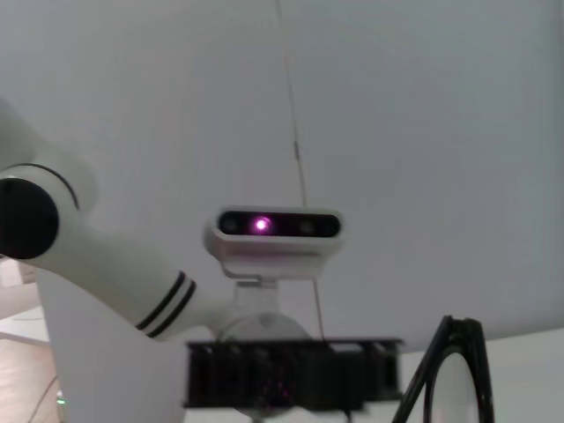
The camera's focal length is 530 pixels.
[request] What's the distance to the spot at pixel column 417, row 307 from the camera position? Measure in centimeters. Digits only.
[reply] 83
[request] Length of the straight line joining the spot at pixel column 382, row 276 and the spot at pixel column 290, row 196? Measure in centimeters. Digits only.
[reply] 19
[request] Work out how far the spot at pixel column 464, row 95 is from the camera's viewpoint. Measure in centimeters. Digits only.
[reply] 77
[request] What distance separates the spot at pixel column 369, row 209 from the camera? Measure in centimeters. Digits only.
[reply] 79
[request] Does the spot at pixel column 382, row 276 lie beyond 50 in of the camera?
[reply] No.
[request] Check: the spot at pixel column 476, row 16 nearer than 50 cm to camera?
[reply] No.
